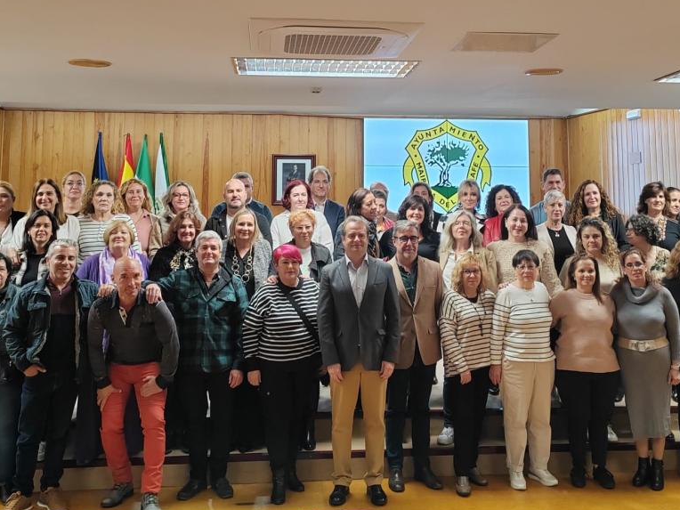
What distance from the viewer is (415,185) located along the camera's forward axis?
4855 millimetres

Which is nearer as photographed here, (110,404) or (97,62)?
(110,404)

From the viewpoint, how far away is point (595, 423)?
3570 millimetres

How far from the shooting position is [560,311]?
11.7ft

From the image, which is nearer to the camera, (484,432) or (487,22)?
(487,22)

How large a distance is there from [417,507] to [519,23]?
9.00ft

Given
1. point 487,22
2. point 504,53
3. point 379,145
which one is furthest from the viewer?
point 379,145

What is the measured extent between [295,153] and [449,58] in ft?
14.0

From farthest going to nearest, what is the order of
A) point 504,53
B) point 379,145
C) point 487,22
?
point 379,145, point 504,53, point 487,22

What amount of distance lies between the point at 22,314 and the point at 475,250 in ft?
8.46

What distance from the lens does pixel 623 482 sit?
12.0 ft

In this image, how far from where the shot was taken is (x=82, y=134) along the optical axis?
303 inches

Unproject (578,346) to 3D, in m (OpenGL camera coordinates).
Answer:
(1.44, -0.55, -3.49)

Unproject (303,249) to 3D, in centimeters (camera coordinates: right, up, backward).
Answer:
(-22, 3, -367)

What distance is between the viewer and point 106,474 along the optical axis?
3.64 m

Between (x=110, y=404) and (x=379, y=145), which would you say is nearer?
(x=110, y=404)

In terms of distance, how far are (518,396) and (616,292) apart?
35.8 inches

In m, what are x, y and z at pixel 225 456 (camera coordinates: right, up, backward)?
(-0.66, -1.17, -3.45)

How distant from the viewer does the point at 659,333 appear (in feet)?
11.5

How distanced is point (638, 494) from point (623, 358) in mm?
814

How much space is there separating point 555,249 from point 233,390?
2348 millimetres

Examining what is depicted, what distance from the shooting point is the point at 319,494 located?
3.47 metres

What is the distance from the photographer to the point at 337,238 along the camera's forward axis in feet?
12.7
